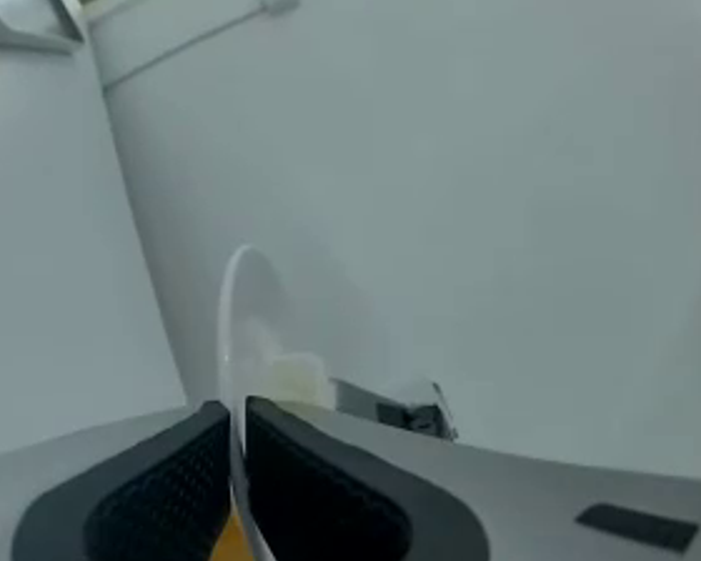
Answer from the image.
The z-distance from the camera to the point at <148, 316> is 47.1 cm.
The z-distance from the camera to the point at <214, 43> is 80.1 cm.
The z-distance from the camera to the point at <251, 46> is 80.9 cm.
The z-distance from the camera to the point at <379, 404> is 25.5 cm.
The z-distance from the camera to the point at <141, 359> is 40.7 cm.
